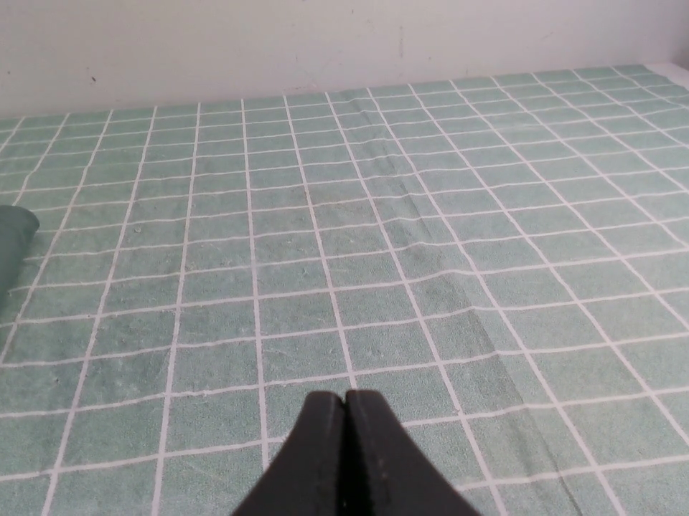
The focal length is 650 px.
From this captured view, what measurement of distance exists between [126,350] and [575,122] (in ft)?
1.520

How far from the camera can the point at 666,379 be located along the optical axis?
0.335 metres

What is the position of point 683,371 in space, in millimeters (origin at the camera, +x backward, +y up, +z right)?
(-339, -58, 173)

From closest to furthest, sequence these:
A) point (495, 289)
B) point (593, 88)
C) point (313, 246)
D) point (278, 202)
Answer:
point (495, 289) < point (313, 246) < point (278, 202) < point (593, 88)

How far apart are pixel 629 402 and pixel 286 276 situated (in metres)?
0.212

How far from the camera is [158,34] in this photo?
0.686 metres

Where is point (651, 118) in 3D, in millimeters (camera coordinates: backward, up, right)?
(-626, 131, 287)

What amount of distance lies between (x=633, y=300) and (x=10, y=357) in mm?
361

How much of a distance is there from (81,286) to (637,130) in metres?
0.492

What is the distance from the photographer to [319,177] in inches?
21.74

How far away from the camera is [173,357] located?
35.9cm

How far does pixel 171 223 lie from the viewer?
0.491 meters

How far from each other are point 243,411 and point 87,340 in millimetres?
115

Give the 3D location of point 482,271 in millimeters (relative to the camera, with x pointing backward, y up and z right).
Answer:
(-423, -9, 89)

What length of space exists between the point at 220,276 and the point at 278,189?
0.129m

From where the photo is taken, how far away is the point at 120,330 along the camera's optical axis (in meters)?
0.381

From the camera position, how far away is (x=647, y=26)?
2.431 feet

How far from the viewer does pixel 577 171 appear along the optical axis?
1.768 feet

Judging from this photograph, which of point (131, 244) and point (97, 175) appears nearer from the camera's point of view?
point (131, 244)

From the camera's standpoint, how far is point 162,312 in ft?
1.296

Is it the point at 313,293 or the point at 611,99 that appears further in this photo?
the point at 611,99

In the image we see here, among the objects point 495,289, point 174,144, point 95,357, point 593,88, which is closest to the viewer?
point 95,357

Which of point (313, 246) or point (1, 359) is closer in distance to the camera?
point (1, 359)
